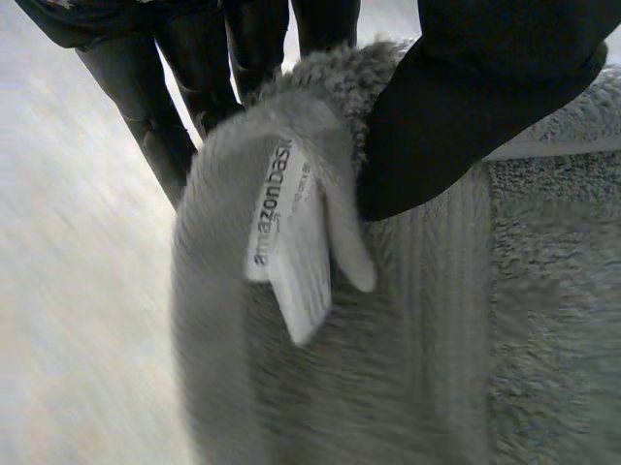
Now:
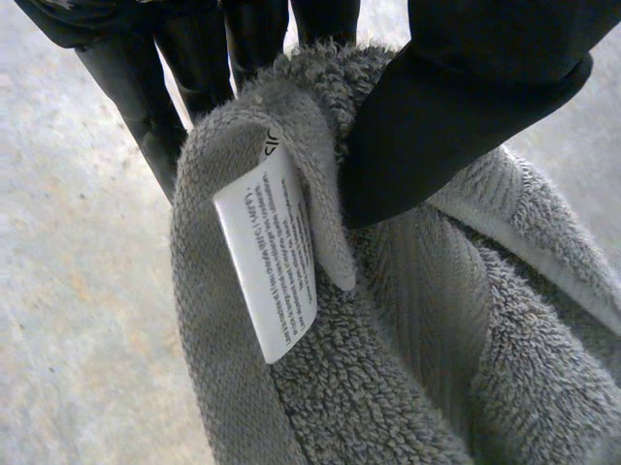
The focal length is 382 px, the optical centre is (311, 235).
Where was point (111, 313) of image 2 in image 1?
[16, 372]
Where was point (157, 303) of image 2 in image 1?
[87, 374]
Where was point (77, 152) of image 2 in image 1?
[78, 168]
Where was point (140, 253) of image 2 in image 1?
[95, 299]
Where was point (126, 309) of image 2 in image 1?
[41, 371]
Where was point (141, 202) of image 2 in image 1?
[124, 238]
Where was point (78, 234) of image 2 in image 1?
[30, 257]
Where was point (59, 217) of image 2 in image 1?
[20, 231]
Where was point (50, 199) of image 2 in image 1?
[22, 209]
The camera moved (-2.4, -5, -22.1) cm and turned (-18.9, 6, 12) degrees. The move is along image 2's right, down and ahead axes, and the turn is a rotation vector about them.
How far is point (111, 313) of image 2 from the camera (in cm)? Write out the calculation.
Match in image 1: (16, 372)
Lens distortion: small
With the camera's turn undone = (16, 372) rotated by (18.9, -6, -12) degrees = (0, 308)
Parallax in x = 0 − 111 = -111 px
Pixels from centre = 0 − 311 = -311 px
Depth = (focal length × move right − pixels from centre × move ahead) / parallax = (382 × (-2.4) − (-311) × (-22.1)) / (-111) = (-916.8 − 6873.1) / (-111) = -7789.9 / (-111) = 70.2 cm
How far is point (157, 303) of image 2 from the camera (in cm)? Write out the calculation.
Match in image 1: (87, 374)
Lens distortion: small
With the camera's turn undone = (87, 374) rotated by (18.9, -6, -12) degrees = (72, 293)
Parallax in x = 72 − 157 = -85 px
Pixels from centre = 72 − 311 = -239 px
Depth = (focal length × move right − pixels from centre × move ahead) / parallax = (382 × (-2.4) − (-239) × (-22.1)) / (-85) = (-916.8 − 5281.9) / (-85) = -6198.7 / (-85) = 72.9 cm
